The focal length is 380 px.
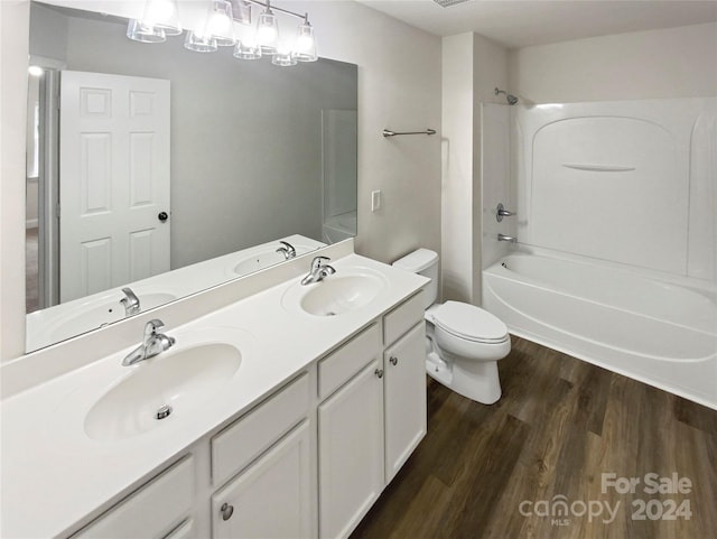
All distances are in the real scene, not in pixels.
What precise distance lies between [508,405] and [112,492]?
2079mm

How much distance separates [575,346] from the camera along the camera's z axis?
2750 mm

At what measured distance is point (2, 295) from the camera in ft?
3.35

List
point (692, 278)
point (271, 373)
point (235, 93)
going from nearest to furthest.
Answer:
point (271, 373), point (235, 93), point (692, 278)

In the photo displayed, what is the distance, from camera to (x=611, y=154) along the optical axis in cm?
294

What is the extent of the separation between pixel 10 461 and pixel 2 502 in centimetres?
12

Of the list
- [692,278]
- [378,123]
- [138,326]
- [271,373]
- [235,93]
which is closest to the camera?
[271,373]

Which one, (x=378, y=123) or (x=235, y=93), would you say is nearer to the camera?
(x=235, y=93)

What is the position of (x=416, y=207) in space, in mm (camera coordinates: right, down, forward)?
(416, -444, 2729)

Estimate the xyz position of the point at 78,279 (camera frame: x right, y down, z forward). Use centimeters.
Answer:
(-88, 3, 119)

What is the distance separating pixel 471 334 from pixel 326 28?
5.94 ft

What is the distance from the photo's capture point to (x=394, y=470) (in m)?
1.61

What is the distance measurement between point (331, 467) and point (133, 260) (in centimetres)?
98

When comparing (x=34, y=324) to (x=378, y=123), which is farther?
(x=378, y=123)

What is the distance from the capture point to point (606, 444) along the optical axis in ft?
6.34

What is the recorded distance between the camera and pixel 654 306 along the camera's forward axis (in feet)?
9.14

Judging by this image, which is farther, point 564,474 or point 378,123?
point 378,123

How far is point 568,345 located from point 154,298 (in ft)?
8.95

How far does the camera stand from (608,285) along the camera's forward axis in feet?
9.95

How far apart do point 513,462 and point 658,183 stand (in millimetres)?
2319

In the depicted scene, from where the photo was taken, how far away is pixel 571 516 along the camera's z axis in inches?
62.1

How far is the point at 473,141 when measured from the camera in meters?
2.77

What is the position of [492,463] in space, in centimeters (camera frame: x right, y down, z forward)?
(65, 94, 183)
